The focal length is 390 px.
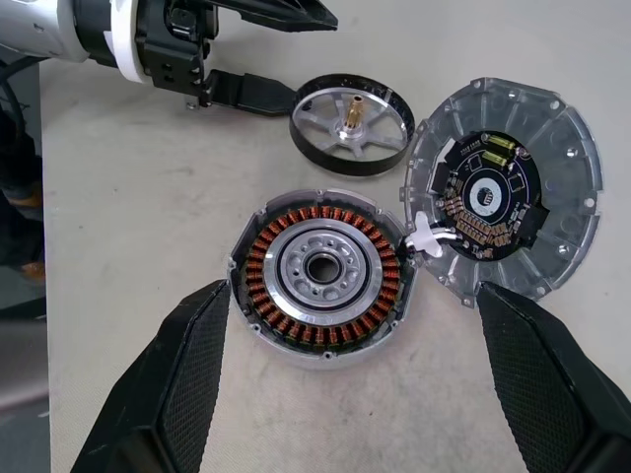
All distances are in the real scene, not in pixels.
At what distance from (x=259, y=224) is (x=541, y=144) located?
5.23 inches

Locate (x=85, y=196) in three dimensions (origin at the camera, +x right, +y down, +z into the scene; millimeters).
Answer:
(-140, -24, 238)

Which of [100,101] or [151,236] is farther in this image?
[100,101]

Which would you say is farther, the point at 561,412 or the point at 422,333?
the point at 422,333

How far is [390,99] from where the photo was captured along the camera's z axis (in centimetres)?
27.9

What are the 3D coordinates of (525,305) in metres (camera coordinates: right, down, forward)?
(0.048, 0.016, 0.086)

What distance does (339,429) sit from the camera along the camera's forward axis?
0.18 meters

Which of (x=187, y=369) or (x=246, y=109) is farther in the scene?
(x=246, y=109)

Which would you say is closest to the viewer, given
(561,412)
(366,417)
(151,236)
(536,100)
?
(561,412)

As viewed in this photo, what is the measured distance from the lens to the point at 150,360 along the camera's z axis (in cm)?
6.9

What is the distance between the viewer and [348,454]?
17.1cm

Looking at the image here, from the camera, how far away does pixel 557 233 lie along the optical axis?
0.421 ft

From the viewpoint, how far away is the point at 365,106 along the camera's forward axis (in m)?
0.28

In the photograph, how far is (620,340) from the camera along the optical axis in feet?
0.66

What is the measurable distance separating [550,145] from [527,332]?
0.08m

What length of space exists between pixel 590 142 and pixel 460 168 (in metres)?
0.05

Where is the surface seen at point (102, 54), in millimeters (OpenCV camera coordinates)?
(-129, -112, 237)

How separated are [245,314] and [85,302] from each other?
0.302ft

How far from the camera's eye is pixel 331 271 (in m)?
0.20

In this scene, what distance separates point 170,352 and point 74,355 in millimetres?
153

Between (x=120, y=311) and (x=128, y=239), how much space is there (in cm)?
4.4

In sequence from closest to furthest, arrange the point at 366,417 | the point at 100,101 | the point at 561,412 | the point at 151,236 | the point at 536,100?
the point at 561,412
the point at 536,100
the point at 366,417
the point at 151,236
the point at 100,101

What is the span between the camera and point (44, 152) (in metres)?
0.26
